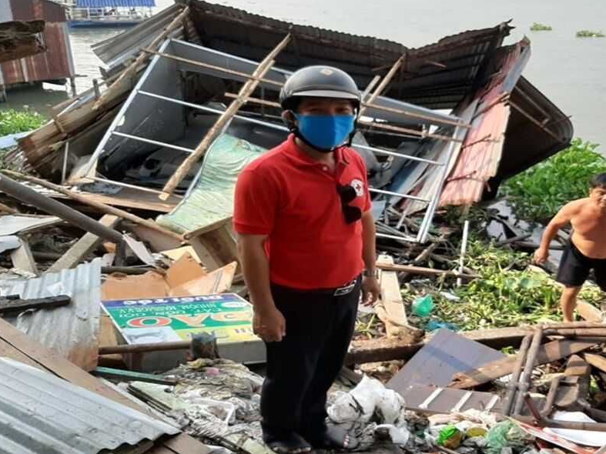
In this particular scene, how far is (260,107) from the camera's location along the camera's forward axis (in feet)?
38.4

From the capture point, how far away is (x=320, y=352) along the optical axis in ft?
9.77

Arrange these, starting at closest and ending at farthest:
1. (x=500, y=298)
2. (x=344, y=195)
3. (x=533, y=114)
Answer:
(x=344, y=195)
(x=500, y=298)
(x=533, y=114)

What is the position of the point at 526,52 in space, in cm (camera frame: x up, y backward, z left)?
(246, -936, -314)

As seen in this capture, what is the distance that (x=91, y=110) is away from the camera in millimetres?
9073

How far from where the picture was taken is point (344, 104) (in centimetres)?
267

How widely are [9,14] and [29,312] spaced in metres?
20.9

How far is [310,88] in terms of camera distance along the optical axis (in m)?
2.62

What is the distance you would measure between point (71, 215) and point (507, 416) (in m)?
3.80

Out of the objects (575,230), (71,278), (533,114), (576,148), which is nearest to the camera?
(71,278)

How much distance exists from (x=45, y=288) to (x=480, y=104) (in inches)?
280

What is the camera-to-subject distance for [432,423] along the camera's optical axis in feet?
11.8

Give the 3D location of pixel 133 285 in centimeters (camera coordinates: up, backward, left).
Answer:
(-42, -501, 121)

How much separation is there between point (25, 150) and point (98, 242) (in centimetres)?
314

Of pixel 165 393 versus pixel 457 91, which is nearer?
pixel 165 393

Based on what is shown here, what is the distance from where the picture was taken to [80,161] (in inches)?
344

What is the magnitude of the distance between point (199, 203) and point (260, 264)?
15.5 ft

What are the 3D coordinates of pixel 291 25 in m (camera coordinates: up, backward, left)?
(3.02, -10.21, 0.17)

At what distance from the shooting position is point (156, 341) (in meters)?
3.86

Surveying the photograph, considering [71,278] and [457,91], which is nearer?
[71,278]

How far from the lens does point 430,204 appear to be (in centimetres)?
790

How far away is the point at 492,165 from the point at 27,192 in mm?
4710

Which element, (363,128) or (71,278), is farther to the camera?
(363,128)
